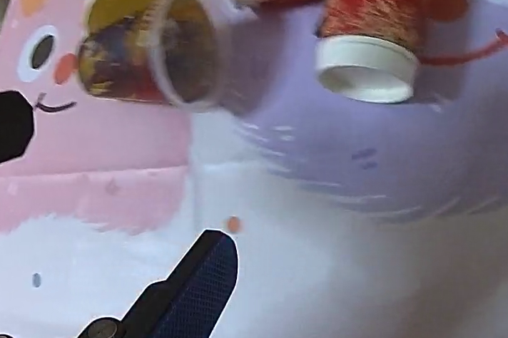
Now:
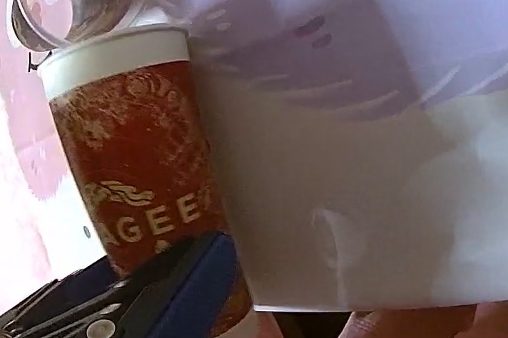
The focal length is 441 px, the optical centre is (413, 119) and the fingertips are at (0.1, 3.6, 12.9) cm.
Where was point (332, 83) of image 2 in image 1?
[369, 195]
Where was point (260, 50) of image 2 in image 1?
[316, 162]
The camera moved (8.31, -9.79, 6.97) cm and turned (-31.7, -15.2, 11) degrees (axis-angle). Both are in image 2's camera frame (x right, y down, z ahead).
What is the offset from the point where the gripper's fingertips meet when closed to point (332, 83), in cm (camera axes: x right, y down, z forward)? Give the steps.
Same point in image 1: (369, 195)
Lens distortion: small
With the camera's turn undone = (369, 195) rotated by (31.7, 15.2, -11) degrees = (481, -64)
Disparity in x = 481 − 332 = 149 px
Pixels from centre = 481 − 413 = 68 px
Depth = (focal length × move right − pixels from centre × move ahead) ÷ disparity = (441 × 8.31 − 68 × 6.97) ÷ 149 = (3664.71 − 473.96) ÷ 149 = 3190.75 ÷ 149 = 21.4 cm
Right of the camera = (x − centre x) × depth ÷ focal length = (332 − 413) × 21.4 ÷ 441 = -3.9 cm
Down from the camera = (y − centre y) × depth ÷ focal length = (83 − 119) × 21.4 ÷ 441 = -1.7 cm
Offset = (right, down, depth) − fingertips = (-3.9, -1.7, 21.4) − (0.1, 3.6, 12.9) = (-4.0, -5.3, 8.5) cm
Between the fingers? no
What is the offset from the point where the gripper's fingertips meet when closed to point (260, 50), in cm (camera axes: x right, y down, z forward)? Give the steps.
Same point in image 1: (316, 162)
Lens distortion: small
With the camera's turn undone = (316, 162) rotated by (31.7, 15.2, -11) degrees = (419, -87)
Disparity in x = 419 − 260 = 159 px
Pixels from centre = 419 − 413 = 6 px
Depth = (focal length × move right − pixels from centre × move ahead) ÷ disparity = (441 × 8.31 − 6 × 6.97) ÷ 159 = (3664.71 − 41.82) ÷ 159 = 3622.89 ÷ 159 = 22.8 cm
Right of the camera ≈ -8.3 cm
Down from the camera ≈ -3.7 cm
Offset = (right, down, depth) − fingertips = (-8.3, -3.7, 22.8) − (0.1, 3.6, 12.9) = (-8.4, -7.3, 9.9) cm
Between the fingers? no
